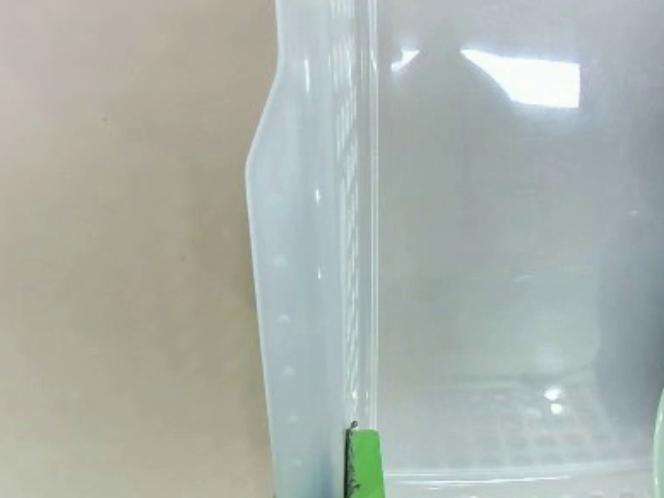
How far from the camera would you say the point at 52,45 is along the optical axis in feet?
0.602

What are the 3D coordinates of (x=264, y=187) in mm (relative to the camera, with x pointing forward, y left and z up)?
(91, 10, 9)

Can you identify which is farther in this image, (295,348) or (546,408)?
(546,408)

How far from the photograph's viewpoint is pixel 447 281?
7.74 inches

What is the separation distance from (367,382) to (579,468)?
9.4 centimetres

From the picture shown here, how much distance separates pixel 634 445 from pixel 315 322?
0.587 ft

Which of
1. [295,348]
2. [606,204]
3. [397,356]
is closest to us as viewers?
[295,348]

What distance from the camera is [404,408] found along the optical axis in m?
0.216

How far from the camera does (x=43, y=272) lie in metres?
0.215

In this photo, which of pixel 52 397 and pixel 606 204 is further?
pixel 52 397

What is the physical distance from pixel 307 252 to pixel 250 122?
10.1cm

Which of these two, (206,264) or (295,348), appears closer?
(295,348)

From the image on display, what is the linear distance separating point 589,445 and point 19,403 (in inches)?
9.34

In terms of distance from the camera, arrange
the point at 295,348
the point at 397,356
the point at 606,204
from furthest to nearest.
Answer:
the point at 397,356, the point at 606,204, the point at 295,348

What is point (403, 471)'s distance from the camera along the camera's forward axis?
0.226 meters

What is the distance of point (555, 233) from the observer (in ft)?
0.618

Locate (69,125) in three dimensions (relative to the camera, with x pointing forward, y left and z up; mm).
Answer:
(193, 88, 42)

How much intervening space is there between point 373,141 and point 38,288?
13.7 centimetres

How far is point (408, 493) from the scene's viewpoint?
0.220 metres

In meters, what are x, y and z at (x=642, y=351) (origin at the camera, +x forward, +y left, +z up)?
(0.200, -0.111, -0.035)

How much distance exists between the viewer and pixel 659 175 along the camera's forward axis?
0.583ft

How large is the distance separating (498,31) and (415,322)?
0.318 feet

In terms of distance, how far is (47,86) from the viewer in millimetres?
189
